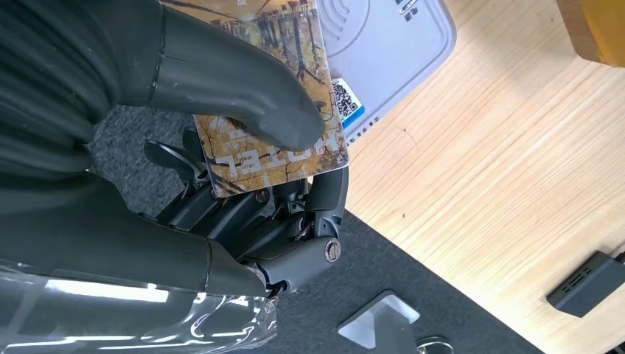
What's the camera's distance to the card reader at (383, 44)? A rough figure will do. 0.14 m.
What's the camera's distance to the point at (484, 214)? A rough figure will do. 0.24 m.
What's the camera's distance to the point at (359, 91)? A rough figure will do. 0.14 m.
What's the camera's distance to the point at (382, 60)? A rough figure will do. 0.14 m.
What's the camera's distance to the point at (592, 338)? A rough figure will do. 0.39 m.
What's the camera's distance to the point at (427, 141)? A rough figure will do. 0.20 m.
